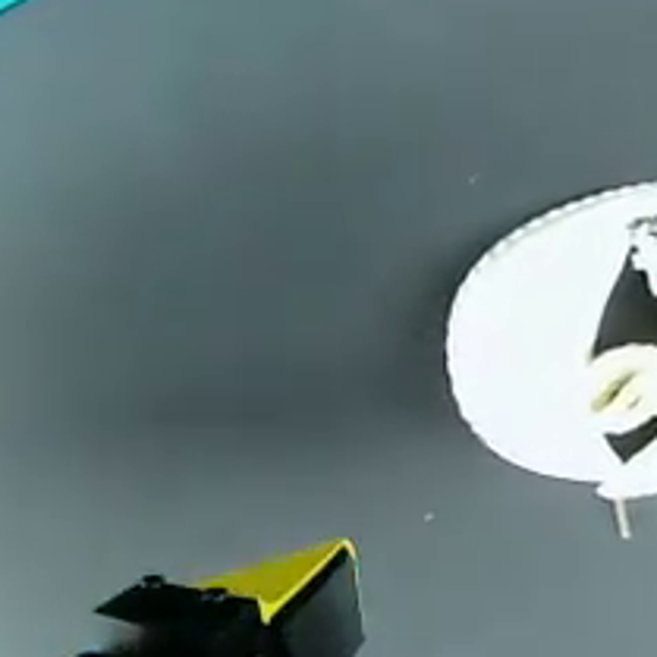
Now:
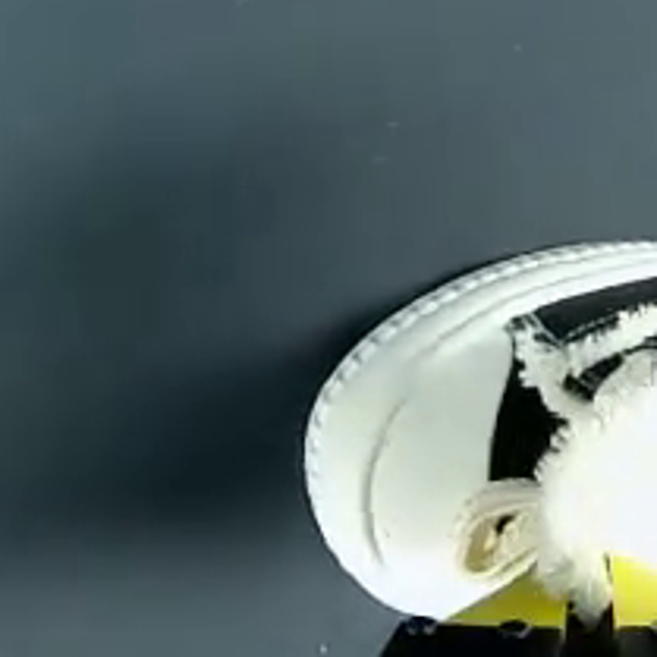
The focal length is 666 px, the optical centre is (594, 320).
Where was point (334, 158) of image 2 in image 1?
[486, 103]
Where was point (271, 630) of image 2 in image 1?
[383, 496]
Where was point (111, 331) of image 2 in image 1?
[285, 230]
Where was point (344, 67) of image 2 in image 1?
[498, 27]
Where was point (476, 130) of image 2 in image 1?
[609, 87]
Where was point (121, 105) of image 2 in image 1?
[306, 48]
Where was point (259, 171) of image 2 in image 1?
[422, 109]
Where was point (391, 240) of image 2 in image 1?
[529, 174]
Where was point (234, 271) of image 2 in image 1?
[394, 189]
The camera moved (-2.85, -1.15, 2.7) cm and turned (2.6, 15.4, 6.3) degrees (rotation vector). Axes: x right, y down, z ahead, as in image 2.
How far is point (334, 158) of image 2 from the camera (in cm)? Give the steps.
In image 1: (486, 103)
Lens distortion: too large to triangulate
Estimated depth: about 18.7 cm
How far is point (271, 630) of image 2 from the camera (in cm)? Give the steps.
In image 1: (383, 496)
Lens distortion: too large to triangulate
Estimated depth: about 18.6 cm
